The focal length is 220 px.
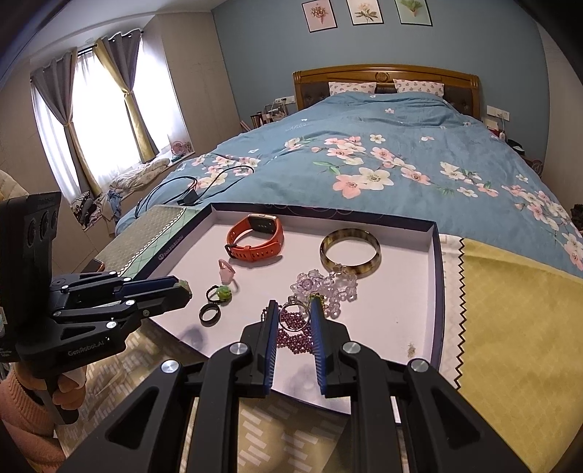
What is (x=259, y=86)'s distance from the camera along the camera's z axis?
6.817 feet

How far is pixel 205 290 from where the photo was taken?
22.4 centimetres

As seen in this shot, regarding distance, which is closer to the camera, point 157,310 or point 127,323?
point 127,323

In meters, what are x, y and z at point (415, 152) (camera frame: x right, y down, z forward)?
(0.426, -0.348, 0.641)

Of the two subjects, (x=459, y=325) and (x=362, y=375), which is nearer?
(x=362, y=375)

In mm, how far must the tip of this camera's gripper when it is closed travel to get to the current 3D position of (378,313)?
80

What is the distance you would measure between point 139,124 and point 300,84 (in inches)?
69.83

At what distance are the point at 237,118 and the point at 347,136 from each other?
2420mm

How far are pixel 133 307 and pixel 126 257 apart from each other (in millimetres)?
268

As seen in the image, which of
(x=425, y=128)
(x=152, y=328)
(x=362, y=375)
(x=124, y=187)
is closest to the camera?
(x=362, y=375)

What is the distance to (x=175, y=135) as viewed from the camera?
2.10 meters

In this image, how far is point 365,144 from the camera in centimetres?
65.4

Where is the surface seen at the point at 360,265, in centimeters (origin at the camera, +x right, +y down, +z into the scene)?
(6.2, 1.2, 19.7)

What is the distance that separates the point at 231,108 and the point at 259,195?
8.592ft

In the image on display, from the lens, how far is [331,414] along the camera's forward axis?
0.12 metres

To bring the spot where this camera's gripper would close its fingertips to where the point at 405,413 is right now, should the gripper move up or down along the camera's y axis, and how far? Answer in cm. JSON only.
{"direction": "down", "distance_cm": 2.0}

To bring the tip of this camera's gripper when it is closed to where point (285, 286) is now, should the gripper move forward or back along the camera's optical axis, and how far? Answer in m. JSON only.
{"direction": "forward", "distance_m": 0.079}

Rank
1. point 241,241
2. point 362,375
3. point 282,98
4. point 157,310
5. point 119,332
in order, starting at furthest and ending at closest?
point 282,98 → point 241,241 → point 157,310 → point 119,332 → point 362,375

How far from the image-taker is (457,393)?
0.153 feet

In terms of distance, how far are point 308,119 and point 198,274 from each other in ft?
4.41

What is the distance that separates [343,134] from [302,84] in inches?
65.82

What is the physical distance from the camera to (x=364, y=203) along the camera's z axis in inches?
16.12

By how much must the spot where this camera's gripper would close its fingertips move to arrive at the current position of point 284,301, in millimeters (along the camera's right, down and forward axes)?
(-9, 8, 67)

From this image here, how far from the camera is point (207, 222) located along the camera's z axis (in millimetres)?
310

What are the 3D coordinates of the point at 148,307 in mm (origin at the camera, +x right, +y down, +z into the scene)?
(-101, 39, 130)

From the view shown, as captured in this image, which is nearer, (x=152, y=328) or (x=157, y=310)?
(x=157, y=310)

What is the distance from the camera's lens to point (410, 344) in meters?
0.14
